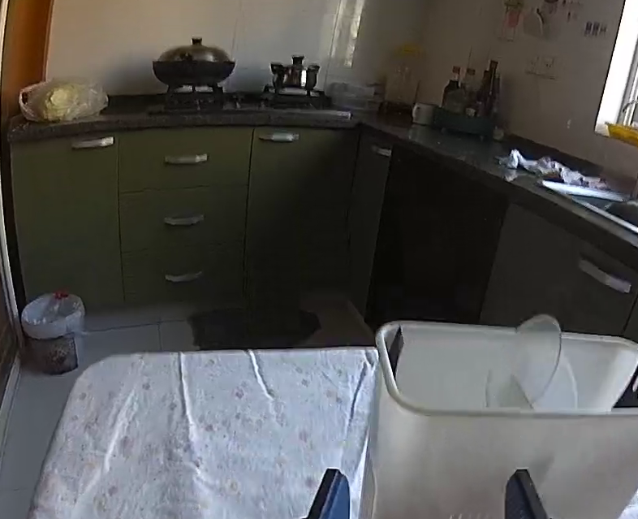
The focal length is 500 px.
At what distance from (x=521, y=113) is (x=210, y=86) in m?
1.20

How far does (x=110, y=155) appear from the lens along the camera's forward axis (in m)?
1.60

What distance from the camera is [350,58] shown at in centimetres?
229.0

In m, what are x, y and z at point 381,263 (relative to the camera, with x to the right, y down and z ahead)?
(0.214, 0.013, 1.709)

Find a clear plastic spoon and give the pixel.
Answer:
(544, 359)

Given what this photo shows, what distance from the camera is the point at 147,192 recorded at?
5.573 feet

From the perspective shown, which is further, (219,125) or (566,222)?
(219,125)

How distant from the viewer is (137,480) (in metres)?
0.32

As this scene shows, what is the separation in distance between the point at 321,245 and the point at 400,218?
518 millimetres

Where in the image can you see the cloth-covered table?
(187,464)

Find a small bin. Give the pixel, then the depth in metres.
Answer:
(53, 330), 1.515 metres

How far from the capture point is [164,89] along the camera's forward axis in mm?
2082

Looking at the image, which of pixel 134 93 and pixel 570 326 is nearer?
pixel 570 326

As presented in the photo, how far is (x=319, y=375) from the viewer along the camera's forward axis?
45.0 cm

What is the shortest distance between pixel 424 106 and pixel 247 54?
829mm

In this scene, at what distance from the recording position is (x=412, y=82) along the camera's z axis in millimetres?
2330

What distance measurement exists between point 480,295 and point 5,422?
145.7 centimetres

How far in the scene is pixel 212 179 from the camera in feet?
5.78

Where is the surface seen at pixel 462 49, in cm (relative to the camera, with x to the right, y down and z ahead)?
(58.6, -97.4, 205.8)

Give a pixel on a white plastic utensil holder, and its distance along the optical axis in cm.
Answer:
(443, 487), 18.2 cm

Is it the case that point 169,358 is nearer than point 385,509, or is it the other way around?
point 385,509
